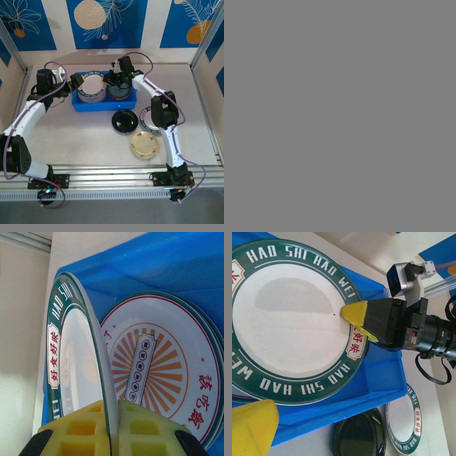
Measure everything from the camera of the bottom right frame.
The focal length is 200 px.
So is the glossy black plate seen at (358,439) left of the fingers, or right of them?
Answer:
Left
How far must you still advance to be level with the blue plastic bin seen at (376,377)?
Answer:
0.28 meters
how far till the fingertips are even with the glossy black plate seen at (358,439)
Answer:
0.19 meters
